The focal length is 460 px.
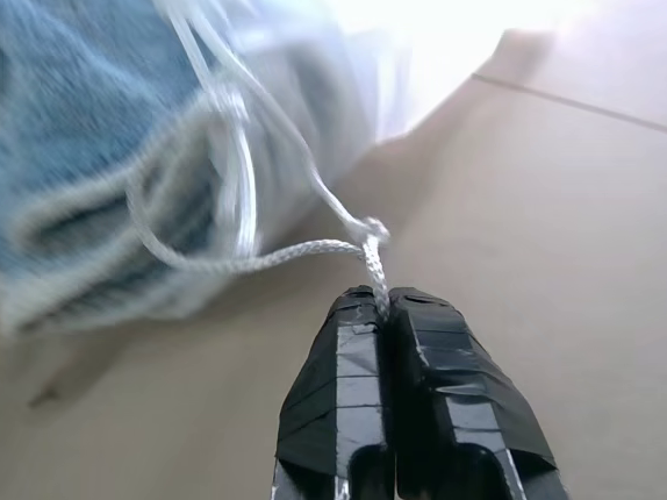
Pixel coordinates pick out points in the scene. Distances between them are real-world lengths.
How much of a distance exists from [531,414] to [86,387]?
0.126m

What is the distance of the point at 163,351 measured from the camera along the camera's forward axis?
138 millimetres

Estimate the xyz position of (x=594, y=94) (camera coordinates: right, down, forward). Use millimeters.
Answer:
(114, -68, 200)

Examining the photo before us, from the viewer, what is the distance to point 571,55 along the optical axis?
0.218m

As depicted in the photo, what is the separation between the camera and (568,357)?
0.422 ft

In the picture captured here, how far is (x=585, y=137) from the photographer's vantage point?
0.186 metres

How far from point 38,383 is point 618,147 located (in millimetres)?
223

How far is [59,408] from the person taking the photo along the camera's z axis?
133 millimetres

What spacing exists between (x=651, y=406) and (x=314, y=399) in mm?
106

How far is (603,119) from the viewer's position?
7.54 inches

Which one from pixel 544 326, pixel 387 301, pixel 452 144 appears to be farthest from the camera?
pixel 452 144

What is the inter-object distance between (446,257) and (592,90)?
0.382 ft

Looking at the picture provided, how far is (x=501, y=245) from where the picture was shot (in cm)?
15.5

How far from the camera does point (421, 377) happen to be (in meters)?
0.062

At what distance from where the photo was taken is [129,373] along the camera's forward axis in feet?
0.446

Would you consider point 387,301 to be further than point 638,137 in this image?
No

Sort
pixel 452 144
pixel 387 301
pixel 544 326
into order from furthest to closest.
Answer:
pixel 452 144 → pixel 544 326 → pixel 387 301

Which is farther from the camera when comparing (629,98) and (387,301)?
(629,98)

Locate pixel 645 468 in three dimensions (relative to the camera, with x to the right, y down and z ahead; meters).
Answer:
(0.077, 0.054, 0.110)

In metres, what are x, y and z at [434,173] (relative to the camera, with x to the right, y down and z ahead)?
(0.039, -0.029, 0.178)

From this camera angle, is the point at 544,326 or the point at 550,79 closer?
the point at 544,326

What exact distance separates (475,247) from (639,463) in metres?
0.075
